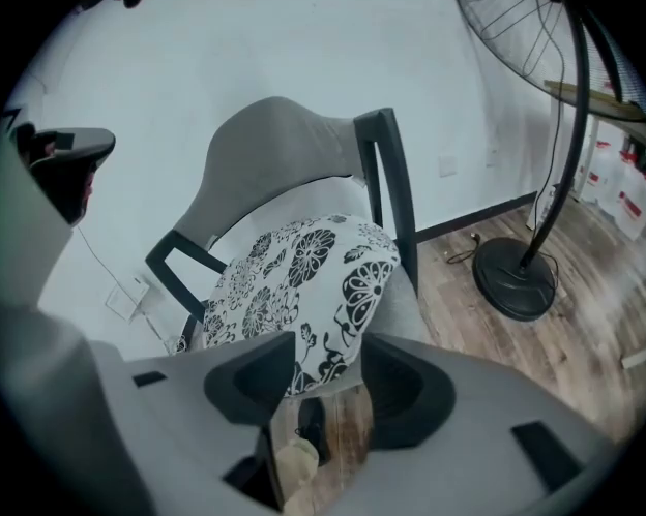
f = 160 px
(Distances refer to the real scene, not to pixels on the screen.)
Operator: How far is the spot at [318, 206] to the spot at [245, 124]?
Robot: 39.6 centimetres
Operator: Compute the depth of the spot at [318, 206] in camera coordinates.
Robot: 63.8 centimetres
Operator: Based on this photo, what's the distance between the spot at [196, 277] and the spot at [311, 208]?
Robot: 91.5 centimetres
Operator: From where this photo was taken, how far away is the spot at [449, 255]?
Robot: 63.7 centimetres
Operator: For the log: distance between the spot at [258, 206] and the spot at [238, 162]?
Robot: 14.0 centimetres
Operator: Pick the farther one: the spot at [245, 124] or the spot at [311, 208].
Robot: the spot at [311, 208]
Operator: What is the depth value of the spot at [258, 206]?
Robot: 45.5 centimetres
Operator: From this vantage point, how far off is the spot at [196, 277]?
Robot: 89.5 centimetres
